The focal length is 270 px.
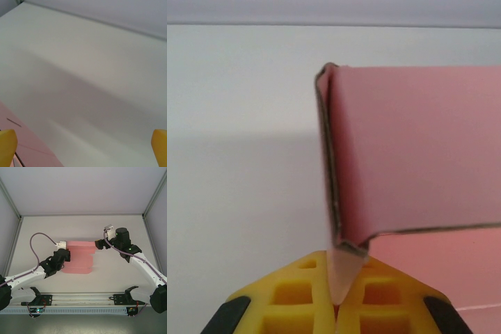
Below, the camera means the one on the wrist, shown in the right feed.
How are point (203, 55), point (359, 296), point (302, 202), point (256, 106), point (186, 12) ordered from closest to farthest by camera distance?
point (359, 296) < point (302, 202) < point (256, 106) < point (203, 55) < point (186, 12)

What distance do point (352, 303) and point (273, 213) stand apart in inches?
8.38

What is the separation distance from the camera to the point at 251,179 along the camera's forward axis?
0.931 feet

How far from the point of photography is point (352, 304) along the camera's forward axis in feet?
0.200

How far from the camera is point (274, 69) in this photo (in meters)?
0.390

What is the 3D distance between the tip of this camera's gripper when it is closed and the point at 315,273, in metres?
0.020

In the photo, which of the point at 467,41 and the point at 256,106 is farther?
the point at 467,41

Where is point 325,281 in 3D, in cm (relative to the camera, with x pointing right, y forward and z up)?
(-0.2, 7.1, -3.0)

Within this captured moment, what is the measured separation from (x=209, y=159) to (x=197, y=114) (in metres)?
0.072

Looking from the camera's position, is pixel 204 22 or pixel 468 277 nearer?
pixel 468 277

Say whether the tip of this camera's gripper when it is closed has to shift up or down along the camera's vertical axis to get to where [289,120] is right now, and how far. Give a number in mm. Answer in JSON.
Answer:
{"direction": "up", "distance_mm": 91}

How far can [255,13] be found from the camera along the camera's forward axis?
1.547 feet

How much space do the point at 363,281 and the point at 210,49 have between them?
433 mm

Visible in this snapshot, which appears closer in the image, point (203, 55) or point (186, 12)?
point (203, 55)

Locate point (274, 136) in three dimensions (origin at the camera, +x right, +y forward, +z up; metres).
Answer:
(-0.069, 0.319, 0.035)

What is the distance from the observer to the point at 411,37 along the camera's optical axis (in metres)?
0.485

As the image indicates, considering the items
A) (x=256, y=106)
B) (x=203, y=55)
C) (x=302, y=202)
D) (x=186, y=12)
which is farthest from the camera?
(x=186, y=12)

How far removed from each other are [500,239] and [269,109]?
299 mm

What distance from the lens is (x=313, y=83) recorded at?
1.254 feet

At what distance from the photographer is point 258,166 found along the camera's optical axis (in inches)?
11.54

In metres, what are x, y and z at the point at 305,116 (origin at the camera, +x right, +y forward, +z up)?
(-0.035, 0.344, 0.063)

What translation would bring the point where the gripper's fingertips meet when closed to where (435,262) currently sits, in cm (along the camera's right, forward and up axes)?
(3.5, 0.9, -0.1)

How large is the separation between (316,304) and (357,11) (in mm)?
551

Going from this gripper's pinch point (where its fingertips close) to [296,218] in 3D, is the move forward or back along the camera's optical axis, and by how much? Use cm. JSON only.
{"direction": "forward", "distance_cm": 17.1}

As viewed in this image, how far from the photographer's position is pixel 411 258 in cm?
10.0

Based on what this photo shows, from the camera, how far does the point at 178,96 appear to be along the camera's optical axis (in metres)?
0.340

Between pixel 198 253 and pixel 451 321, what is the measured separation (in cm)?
23.4
